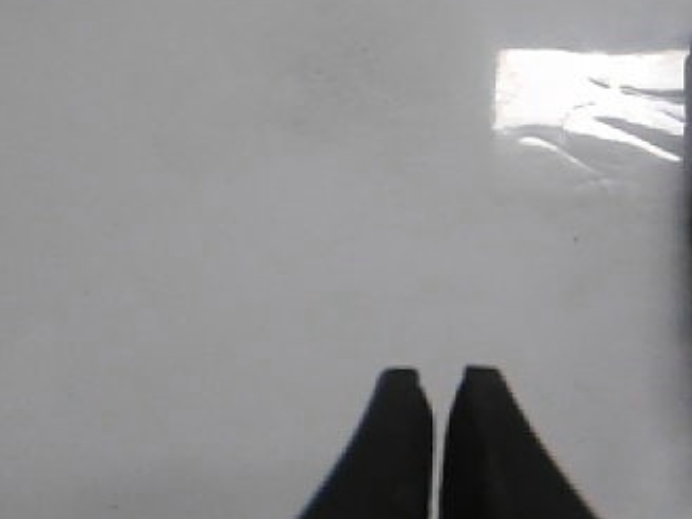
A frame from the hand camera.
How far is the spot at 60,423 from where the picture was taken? Around 27.3 cm.
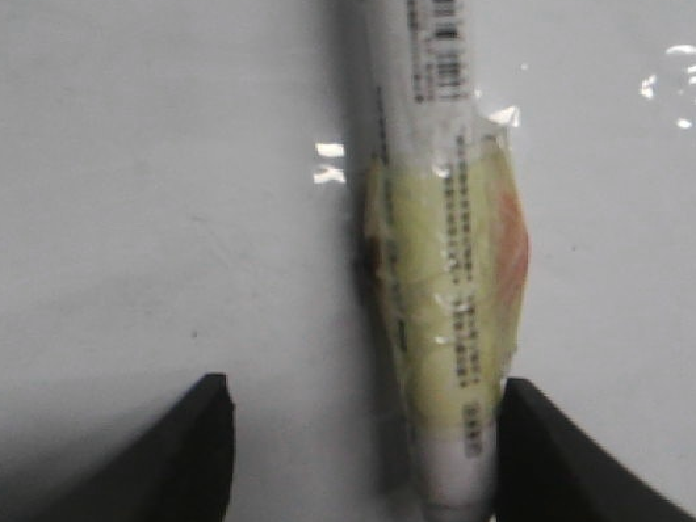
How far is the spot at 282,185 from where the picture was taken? Around 11.3 cm.
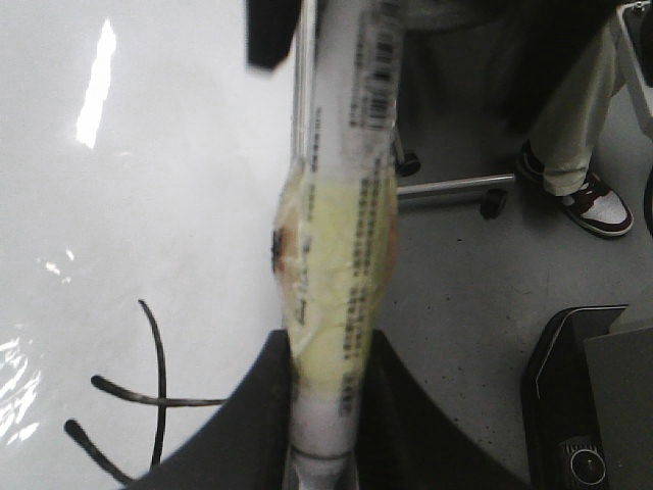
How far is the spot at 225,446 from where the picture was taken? Around 7.0 cm.
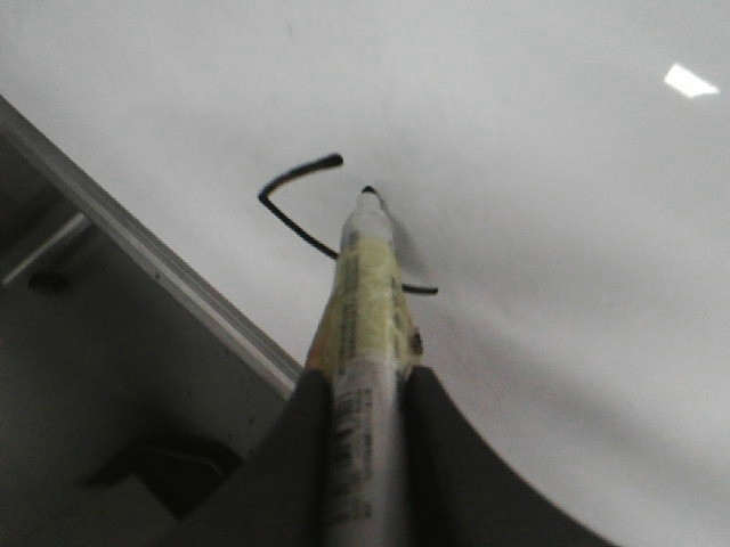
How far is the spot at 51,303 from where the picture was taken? Around 116.3 cm.
